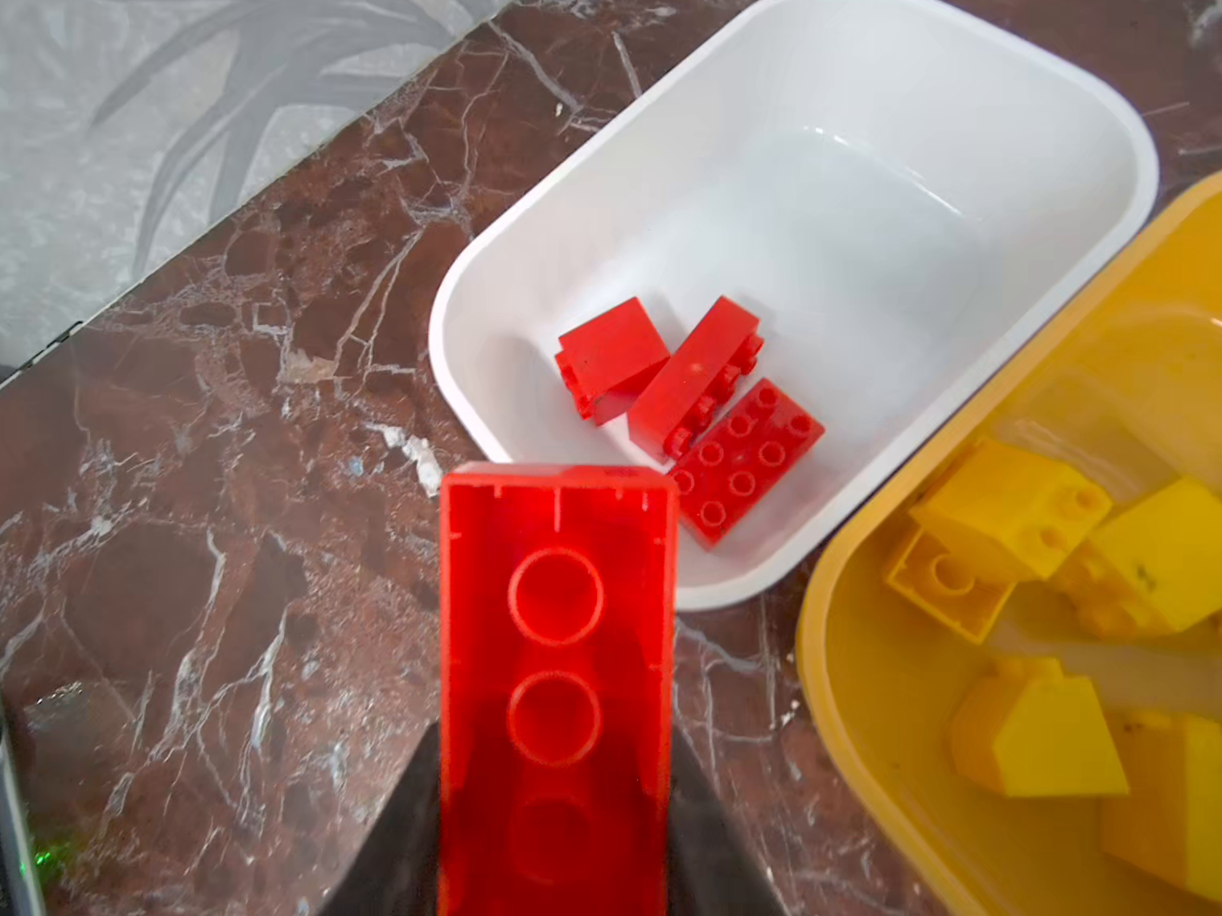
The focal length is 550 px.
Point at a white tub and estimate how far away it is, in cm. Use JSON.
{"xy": [873, 170], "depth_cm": 26.6}
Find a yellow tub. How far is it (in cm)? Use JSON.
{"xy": [1178, 375], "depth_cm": 21.2}
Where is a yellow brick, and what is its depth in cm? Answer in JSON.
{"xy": [1028, 723], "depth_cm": 16.4}
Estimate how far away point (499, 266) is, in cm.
23.3
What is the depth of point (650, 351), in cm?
22.7
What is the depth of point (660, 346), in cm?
22.6
